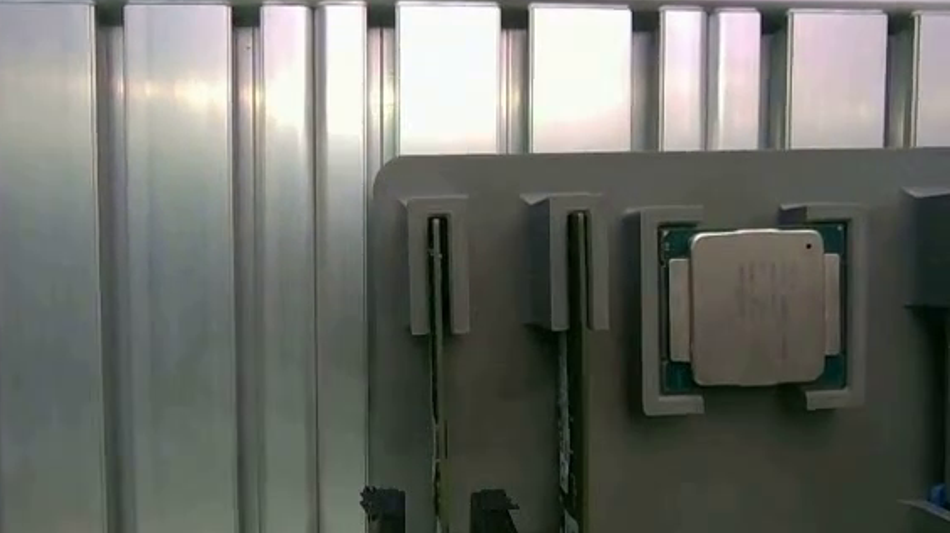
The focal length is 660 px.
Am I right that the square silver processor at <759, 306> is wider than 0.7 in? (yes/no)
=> Yes
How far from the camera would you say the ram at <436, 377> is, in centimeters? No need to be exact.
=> 18 cm
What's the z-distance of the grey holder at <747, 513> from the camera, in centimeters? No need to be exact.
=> 20 cm
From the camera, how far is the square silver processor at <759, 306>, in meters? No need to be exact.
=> 0.18 m
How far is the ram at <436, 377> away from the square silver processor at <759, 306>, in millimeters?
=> 91 mm
